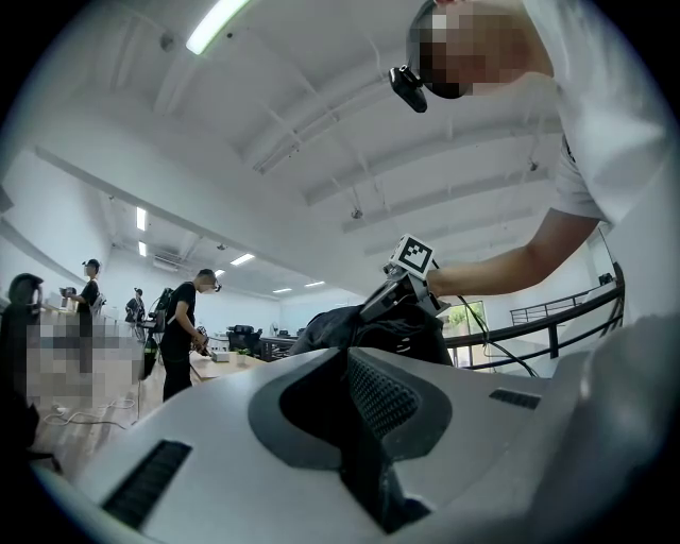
### Depth of the surface at column 367, row 250 from the viewer?
(A) 28.2 feet
(B) 17.4 feet
B

### what's the gap in depth from the surface at column 455, row 292 to the surface at column 268, row 257
(A) 14.6 feet
(B) 6.6 feet
(C) 9.8 feet
B

### How far does the surface at column 268, row 257 sit from the surface at column 267, row 241?
(A) 1.6 feet
(B) 0.4 feet
(C) 0.8 feet
C

### What's the distance to the surface at column 267, row 241 from the camera position?
(A) 13.2 feet
(B) 7.3 feet
(C) 4.1 feet
(D) 23.8 feet
B

